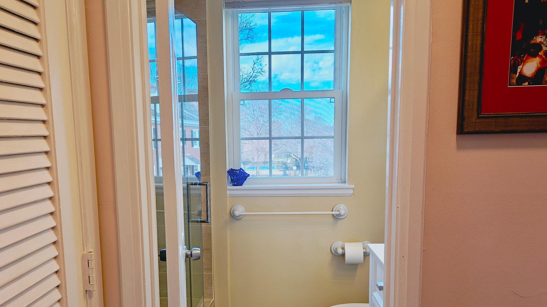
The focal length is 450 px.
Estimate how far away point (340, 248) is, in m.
2.594
